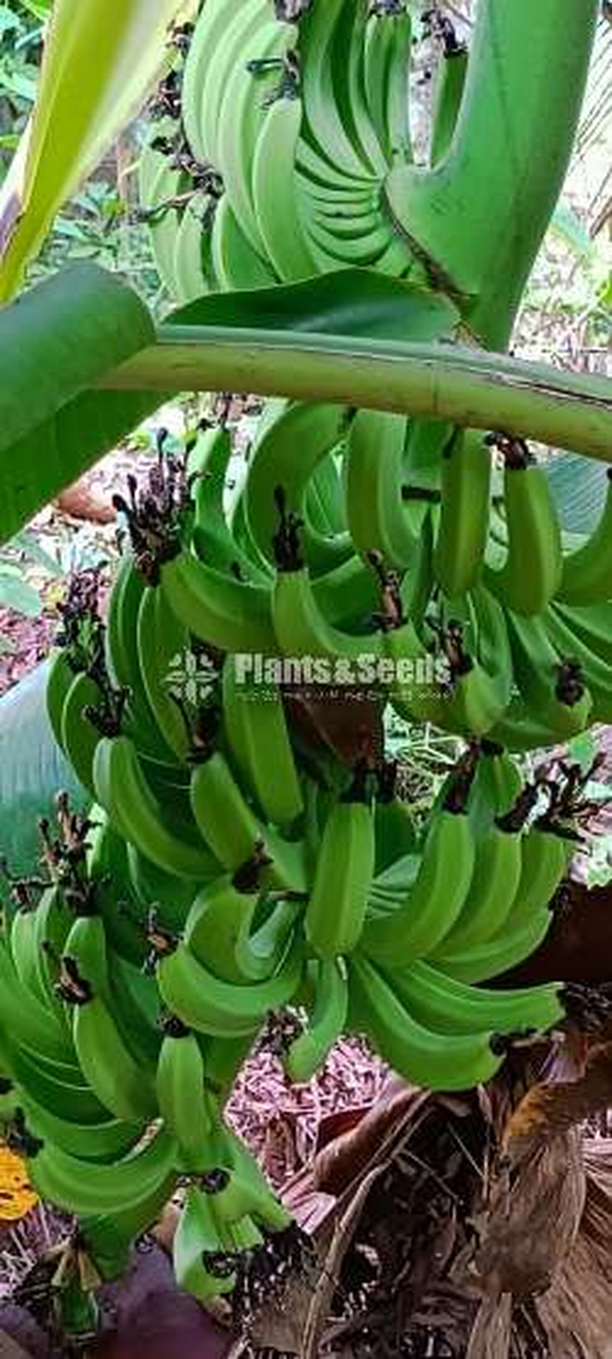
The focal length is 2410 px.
Q1. Can you tell how far the green banana at [280, 189] is from the camera? Give it in meters.
A1. 1.56 m

Q2. Do you know how wide the curved banana at [250, 118] is? Give it in meters.
A2. 0.03 m

Q3. Jaw opening for the green banana at [280, 189]? Give it in meters.
A3. 0.03 m

